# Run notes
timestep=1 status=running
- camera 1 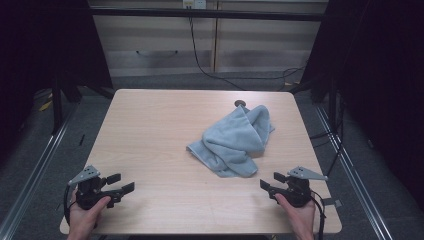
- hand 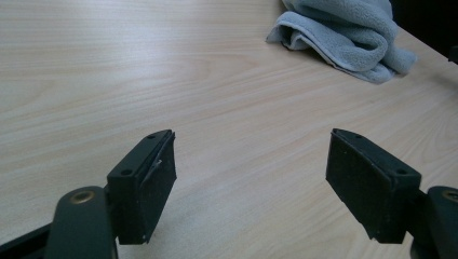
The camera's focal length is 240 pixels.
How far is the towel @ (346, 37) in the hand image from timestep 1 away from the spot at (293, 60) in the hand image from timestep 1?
approx. 9.7 cm
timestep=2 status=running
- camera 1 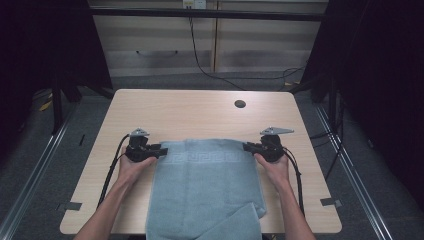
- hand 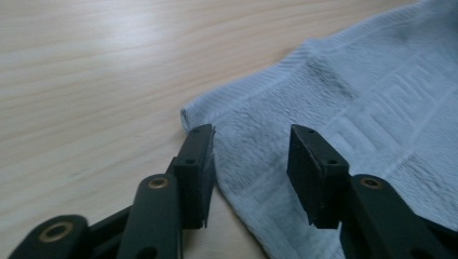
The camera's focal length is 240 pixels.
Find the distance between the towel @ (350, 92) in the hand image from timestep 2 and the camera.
approx. 16.4 cm
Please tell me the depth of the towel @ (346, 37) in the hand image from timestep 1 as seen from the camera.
approx. 32.2 cm
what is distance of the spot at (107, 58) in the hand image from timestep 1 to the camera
approx. 19.5 cm
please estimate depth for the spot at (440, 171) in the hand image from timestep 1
approx. 25.0 cm
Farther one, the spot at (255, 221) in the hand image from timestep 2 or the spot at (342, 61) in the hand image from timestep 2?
the spot at (342, 61) in the hand image from timestep 2
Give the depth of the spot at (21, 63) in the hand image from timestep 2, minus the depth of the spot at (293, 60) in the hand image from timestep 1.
-17.3 cm
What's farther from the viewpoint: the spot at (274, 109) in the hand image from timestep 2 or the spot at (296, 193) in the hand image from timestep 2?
the spot at (274, 109) in the hand image from timestep 2
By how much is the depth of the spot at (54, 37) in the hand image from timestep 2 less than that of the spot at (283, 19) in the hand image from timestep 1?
15.6 cm
